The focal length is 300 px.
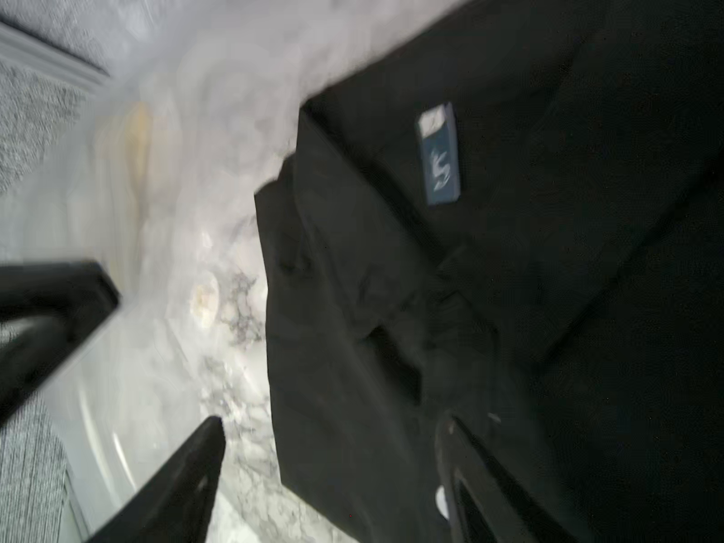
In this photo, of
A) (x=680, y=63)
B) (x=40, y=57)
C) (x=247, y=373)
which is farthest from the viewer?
(x=40, y=57)

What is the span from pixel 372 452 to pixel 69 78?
714 millimetres

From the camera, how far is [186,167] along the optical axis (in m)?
0.35

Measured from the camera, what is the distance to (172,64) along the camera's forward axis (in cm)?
41.5

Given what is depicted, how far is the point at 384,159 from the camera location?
7.28 inches

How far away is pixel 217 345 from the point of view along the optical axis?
29.2 centimetres

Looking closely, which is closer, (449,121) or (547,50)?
(547,50)

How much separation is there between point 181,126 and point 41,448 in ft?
2.14

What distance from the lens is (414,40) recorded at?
0.18 metres

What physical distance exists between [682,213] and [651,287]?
2.5 cm

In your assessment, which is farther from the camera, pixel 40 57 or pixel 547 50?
pixel 40 57

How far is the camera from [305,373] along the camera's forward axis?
0.21 metres

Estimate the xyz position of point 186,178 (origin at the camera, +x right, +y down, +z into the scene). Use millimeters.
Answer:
(-217, -106, 351)

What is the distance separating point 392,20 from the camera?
0.20 metres

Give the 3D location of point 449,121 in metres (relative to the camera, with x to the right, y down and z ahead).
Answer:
(0.045, -0.074, 0.165)

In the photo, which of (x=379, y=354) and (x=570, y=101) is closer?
(x=570, y=101)

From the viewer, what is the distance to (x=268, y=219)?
25.2cm

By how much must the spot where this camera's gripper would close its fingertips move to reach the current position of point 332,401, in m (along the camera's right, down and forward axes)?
(-0.010, 0.029, 0.098)

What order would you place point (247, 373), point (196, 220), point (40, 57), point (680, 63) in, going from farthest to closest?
point (40, 57) → point (196, 220) → point (247, 373) → point (680, 63)

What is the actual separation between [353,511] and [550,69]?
0.24 metres

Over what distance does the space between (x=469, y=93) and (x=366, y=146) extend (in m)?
0.06

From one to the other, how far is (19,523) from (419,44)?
3.035ft

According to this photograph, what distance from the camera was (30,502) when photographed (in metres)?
0.52

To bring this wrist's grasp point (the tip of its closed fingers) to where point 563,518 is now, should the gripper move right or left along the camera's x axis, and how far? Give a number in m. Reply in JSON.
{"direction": "right", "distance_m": 0.083}

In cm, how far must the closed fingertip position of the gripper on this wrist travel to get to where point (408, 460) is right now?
8.3

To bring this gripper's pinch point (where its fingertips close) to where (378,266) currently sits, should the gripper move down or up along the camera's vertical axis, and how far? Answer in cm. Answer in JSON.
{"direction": "up", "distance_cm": 5.1}

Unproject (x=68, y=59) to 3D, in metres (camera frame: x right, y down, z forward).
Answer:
(-0.498, -0.335, 0.454)
